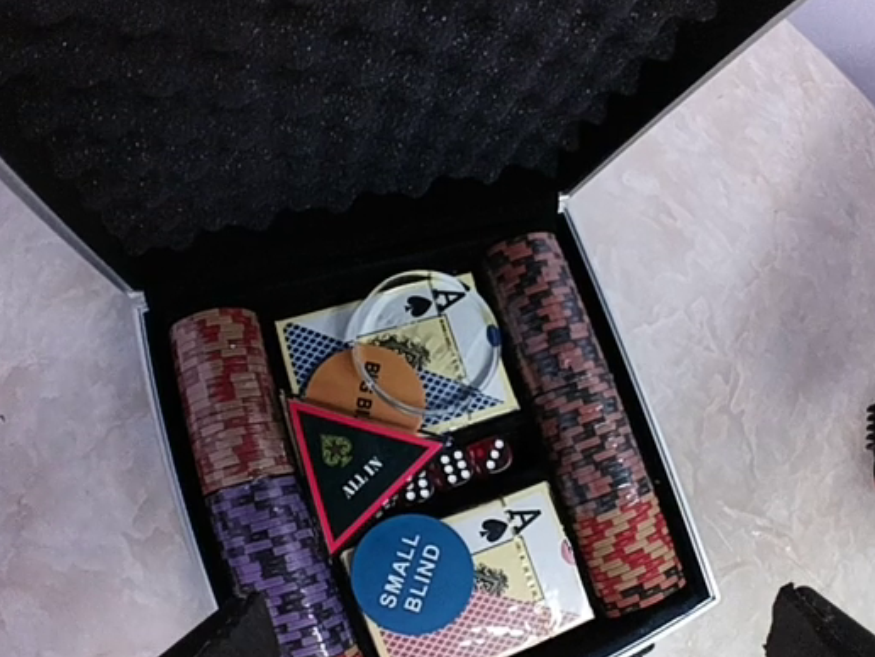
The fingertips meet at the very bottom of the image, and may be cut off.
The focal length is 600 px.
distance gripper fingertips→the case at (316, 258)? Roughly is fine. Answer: 7 in
